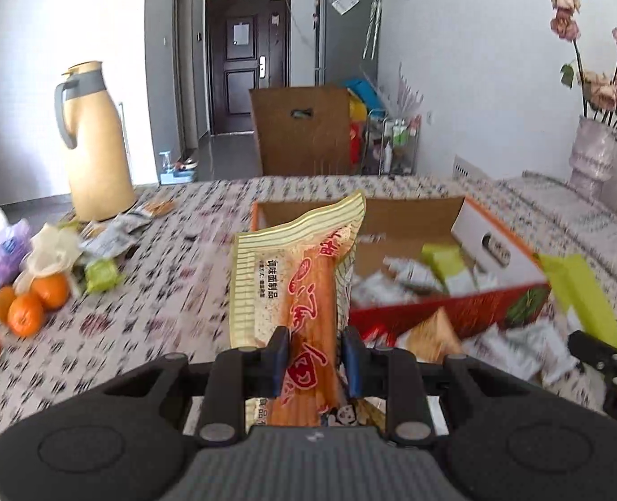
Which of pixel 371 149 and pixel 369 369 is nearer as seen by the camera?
pixel 369 369

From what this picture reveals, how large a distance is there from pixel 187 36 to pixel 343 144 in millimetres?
3244

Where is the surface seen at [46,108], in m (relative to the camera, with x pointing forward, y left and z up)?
(2.107, 2.352, 1.267)

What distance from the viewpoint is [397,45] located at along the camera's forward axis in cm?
219.3

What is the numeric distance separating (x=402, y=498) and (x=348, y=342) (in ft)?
0.246

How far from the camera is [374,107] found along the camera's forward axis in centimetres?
250.6

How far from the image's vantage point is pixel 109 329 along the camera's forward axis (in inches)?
12.99

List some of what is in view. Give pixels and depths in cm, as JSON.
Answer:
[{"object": "yellow thermos jug", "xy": [93, 145], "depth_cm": 50.4}, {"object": "green packet", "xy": [586, 295], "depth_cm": 17.2}, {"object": "open red cardboard box", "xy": [493, 306], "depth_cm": 29.6}]

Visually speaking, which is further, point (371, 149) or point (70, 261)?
point (371, 149)

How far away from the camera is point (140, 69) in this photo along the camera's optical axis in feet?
7.031

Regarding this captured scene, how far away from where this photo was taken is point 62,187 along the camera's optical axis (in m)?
2.524

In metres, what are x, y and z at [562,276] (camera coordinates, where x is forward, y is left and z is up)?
(0.190, -0.183, -0.018)

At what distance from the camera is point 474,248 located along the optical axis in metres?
0.454

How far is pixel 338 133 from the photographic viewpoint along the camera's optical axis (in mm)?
1252

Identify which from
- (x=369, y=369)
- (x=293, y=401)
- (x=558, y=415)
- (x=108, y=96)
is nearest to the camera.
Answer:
(x=558, y=415)

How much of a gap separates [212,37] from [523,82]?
13.981ft

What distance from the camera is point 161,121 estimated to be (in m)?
2.679

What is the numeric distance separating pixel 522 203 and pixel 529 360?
20.78 inches
